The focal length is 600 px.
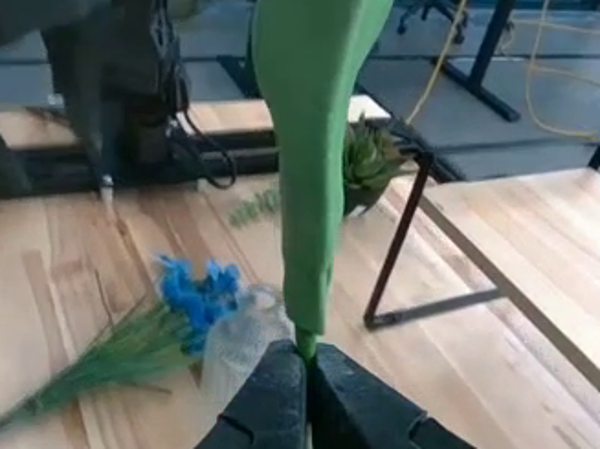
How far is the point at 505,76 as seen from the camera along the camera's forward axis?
3.64m

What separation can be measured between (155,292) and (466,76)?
3.24m

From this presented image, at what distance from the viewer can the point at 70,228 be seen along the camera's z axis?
567 mm

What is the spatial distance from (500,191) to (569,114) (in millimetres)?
3205

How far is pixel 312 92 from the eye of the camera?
9.6 cm

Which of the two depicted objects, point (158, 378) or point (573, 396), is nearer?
point (158, 378)

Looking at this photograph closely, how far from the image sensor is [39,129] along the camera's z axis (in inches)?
27.33

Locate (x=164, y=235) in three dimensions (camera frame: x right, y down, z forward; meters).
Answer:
(-0.137, 0.011, 0.589)

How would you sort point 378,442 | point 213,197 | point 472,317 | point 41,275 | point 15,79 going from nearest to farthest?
point 378,442 → point 41,275 → point 472,317 → point 213,197 → point 15,79

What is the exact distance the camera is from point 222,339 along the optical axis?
1.200 feet

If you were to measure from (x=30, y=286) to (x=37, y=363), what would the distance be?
0.09 metres

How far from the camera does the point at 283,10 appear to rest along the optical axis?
9.5 cm

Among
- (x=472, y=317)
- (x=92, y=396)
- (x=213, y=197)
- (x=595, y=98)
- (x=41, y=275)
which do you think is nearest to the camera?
(x=92, y=396)

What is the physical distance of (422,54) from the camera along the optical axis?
3677 millimetres

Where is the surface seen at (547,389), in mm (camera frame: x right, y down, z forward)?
(217, 146, 526)

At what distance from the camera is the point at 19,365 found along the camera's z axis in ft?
1.41

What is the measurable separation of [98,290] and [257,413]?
18.52 inches

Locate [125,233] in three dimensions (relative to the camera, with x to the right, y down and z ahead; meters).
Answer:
(-0.174, 0.009, 0.580)

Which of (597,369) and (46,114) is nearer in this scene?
(597,369)

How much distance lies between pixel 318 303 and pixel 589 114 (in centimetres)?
371.8

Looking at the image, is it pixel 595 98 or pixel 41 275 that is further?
pixel 595 98

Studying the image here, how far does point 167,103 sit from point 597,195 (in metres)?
0.41

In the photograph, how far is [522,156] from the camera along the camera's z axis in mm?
2864
